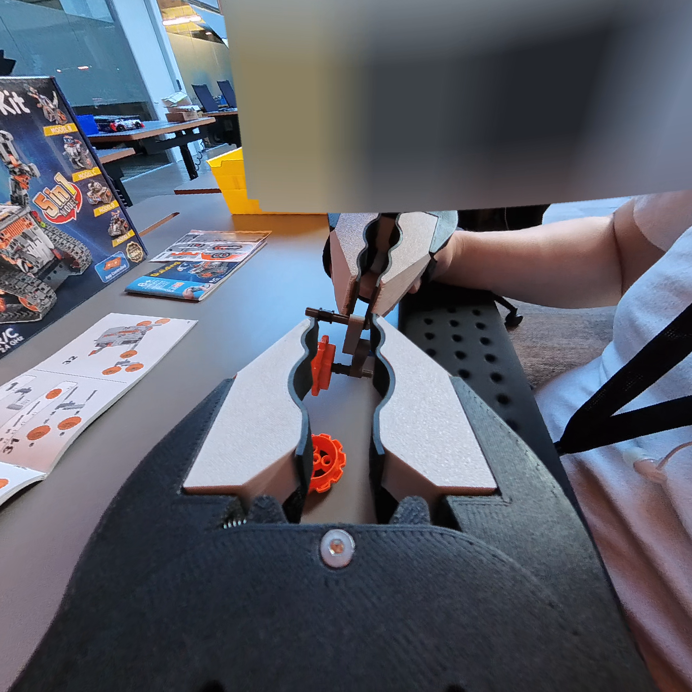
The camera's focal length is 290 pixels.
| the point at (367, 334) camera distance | 28.5 cm |
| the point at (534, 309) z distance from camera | 149.8 cm |
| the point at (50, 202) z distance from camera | 34.3 cm |
